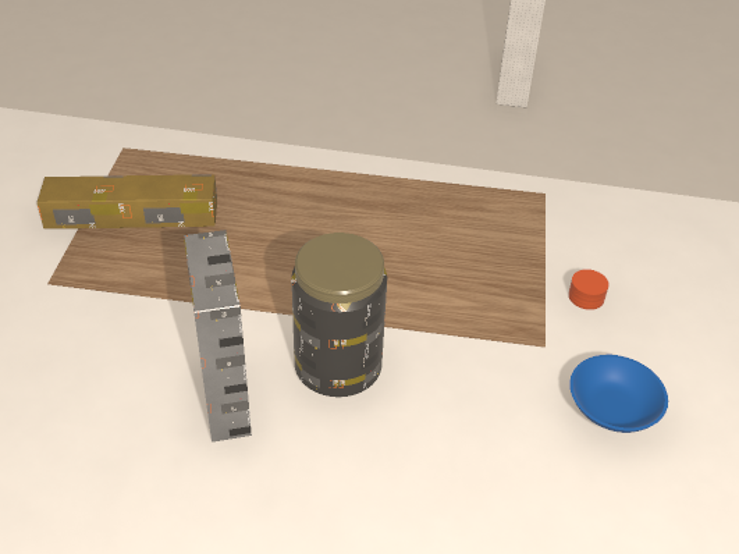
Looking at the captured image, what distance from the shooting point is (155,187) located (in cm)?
103.7

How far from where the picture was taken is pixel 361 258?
0.820 m

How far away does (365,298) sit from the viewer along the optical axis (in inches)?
31.75

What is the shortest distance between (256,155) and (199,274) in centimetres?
42.1

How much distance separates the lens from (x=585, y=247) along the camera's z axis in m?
1.050

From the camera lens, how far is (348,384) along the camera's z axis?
2.854ft

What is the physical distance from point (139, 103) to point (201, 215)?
5.566ft

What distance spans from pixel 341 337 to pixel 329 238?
89mm

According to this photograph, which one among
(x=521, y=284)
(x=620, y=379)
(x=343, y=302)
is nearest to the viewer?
(x=343, y=302)

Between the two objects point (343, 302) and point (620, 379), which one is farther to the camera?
point (620, 379)

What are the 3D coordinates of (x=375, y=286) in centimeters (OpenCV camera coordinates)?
(0.5, 0.8, 80.4)

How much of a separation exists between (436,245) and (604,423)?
11.39 inches

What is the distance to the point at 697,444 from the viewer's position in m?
0.865

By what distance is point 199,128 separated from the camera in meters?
2.541

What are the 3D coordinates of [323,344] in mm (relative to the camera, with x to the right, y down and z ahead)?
(-41, 59, 832)

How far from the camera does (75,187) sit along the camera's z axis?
3.388 feet
